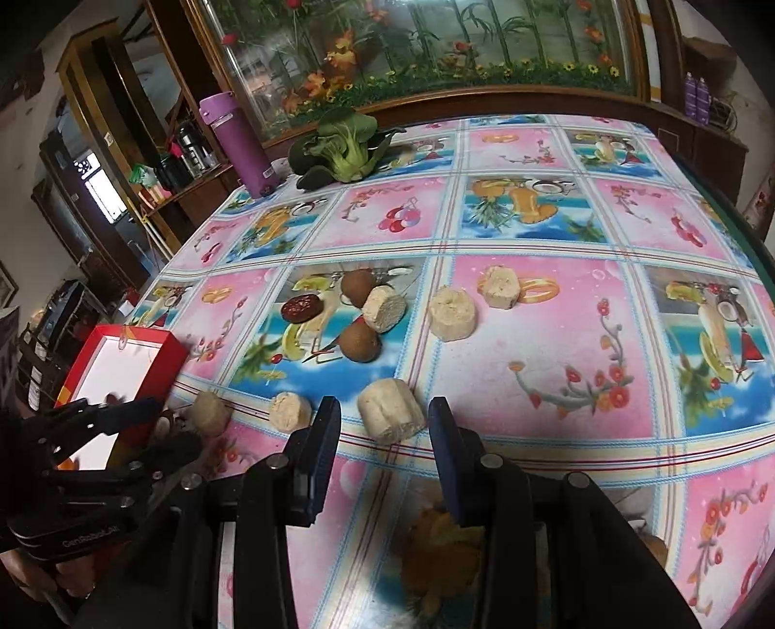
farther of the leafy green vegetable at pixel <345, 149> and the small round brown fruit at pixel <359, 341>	the leafy green vegetable
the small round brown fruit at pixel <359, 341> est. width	2.4 cm
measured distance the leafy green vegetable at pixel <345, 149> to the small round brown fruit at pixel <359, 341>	28.5 cm
